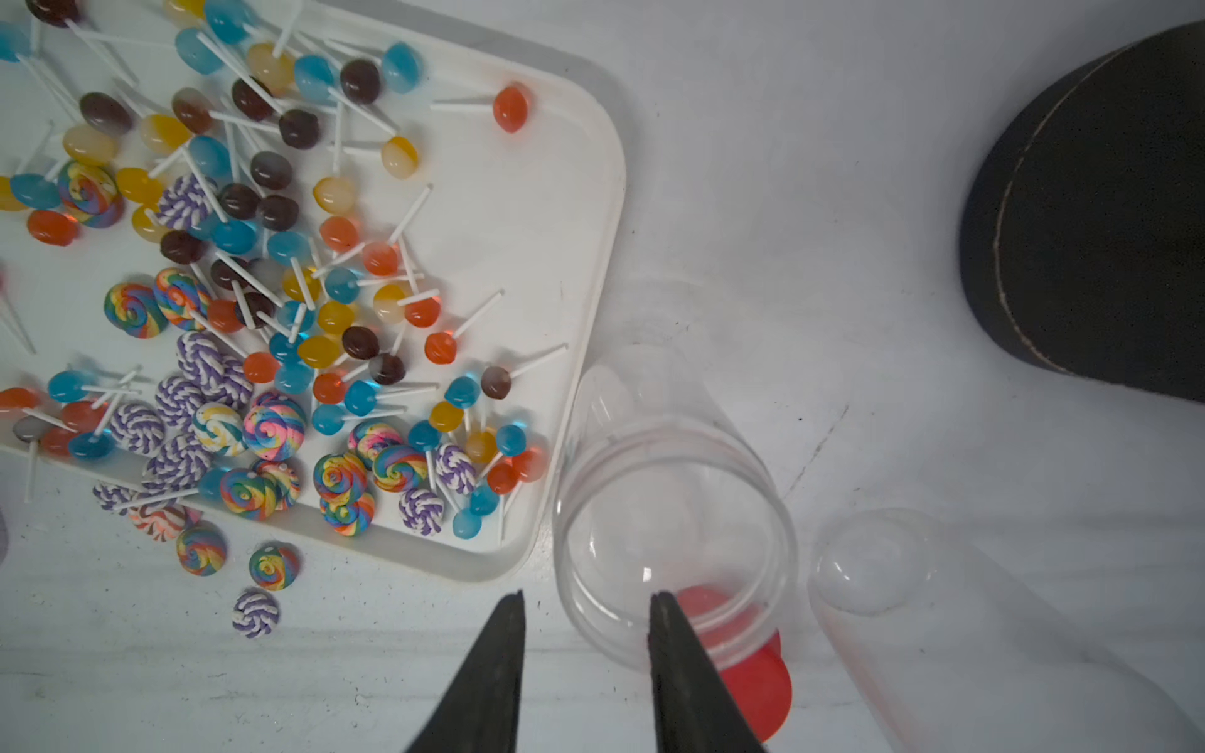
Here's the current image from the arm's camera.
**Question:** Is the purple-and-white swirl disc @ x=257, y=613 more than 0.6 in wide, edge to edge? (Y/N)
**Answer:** Y

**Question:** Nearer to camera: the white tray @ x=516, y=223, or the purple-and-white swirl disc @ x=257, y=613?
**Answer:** The white tray

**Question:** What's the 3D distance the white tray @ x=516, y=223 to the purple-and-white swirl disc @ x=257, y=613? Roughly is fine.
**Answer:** 10 in

